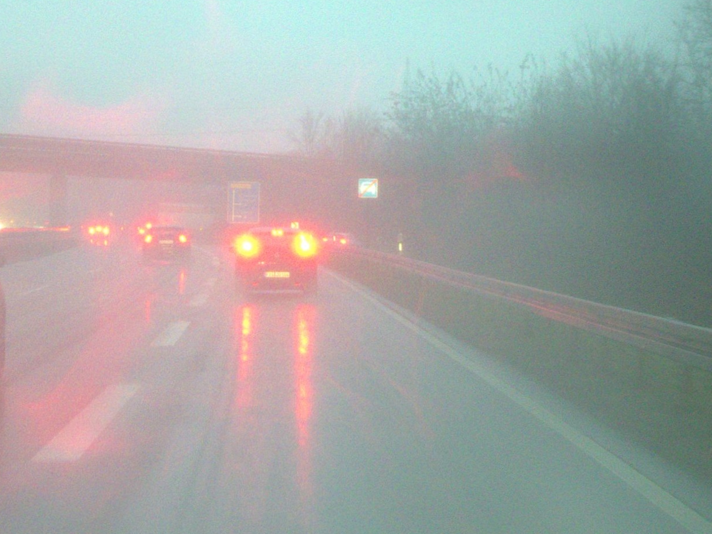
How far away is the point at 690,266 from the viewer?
5062 cm

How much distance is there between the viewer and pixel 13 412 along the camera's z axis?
14.7 metres

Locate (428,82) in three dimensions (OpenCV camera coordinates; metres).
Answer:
(2.32, -5.83, 63.62)

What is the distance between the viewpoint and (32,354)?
14595 millimetres

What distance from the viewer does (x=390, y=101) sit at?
2507 inches

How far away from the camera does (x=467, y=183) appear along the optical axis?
6375 centimetres

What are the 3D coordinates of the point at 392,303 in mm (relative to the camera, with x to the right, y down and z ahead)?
(1177, 1146, 63880)

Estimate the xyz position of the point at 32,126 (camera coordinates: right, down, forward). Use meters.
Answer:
(-10.35, -4.47, 63.80)

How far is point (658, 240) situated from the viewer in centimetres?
5065

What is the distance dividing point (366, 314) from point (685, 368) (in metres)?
44.1

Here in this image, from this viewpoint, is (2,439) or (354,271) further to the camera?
(354,271)

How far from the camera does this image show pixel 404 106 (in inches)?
2507

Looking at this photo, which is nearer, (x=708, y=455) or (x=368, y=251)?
(x=708, y=455)

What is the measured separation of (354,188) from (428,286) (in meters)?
3.93

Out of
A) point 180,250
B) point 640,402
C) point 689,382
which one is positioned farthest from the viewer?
point 180,250

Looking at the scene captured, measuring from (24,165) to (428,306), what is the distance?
540 inches

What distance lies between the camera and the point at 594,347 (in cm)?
2357

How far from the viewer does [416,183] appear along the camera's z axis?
2511 inches

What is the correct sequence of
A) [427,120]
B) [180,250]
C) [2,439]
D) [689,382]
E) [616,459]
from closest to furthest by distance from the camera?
[616,459], [2,439], [689,382], [427,120], [180,250]

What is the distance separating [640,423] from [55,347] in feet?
14.4

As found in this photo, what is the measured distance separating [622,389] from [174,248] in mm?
52645

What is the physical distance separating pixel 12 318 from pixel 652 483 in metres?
5.30

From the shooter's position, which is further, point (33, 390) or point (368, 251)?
point (368, 251)
